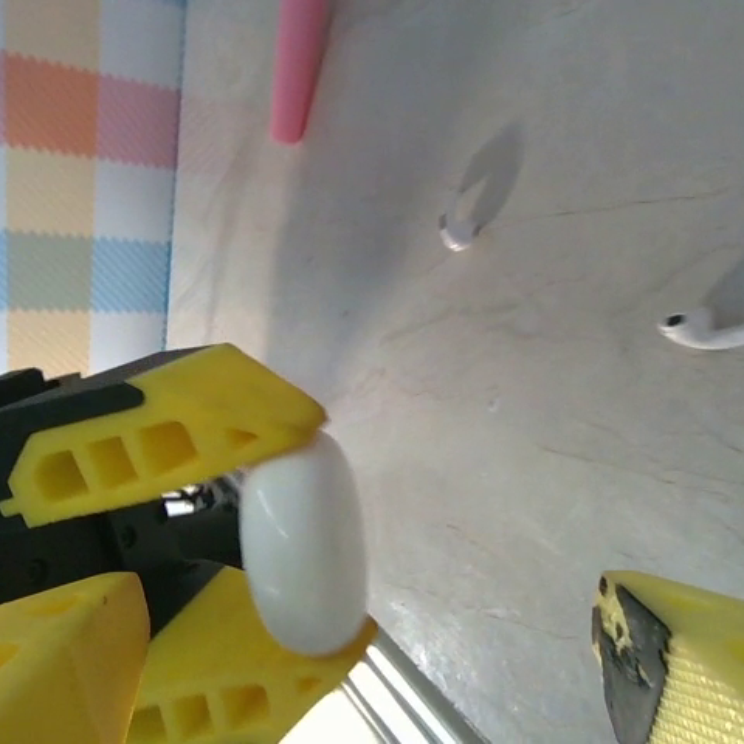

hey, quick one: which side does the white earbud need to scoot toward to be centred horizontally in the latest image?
Left
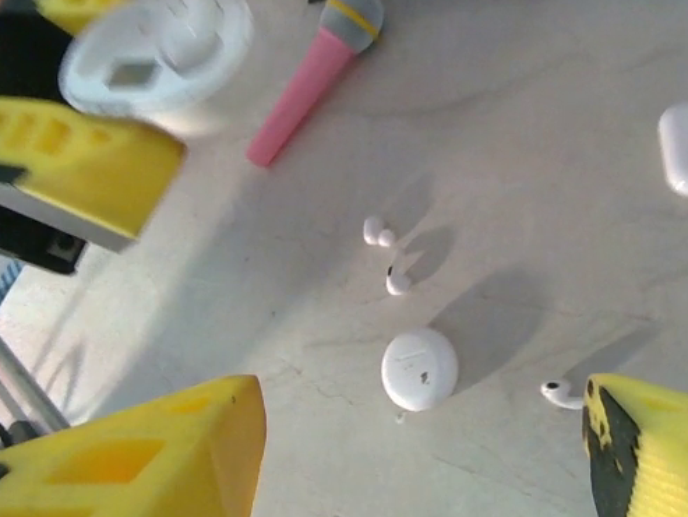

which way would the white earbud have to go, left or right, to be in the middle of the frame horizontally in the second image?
Left
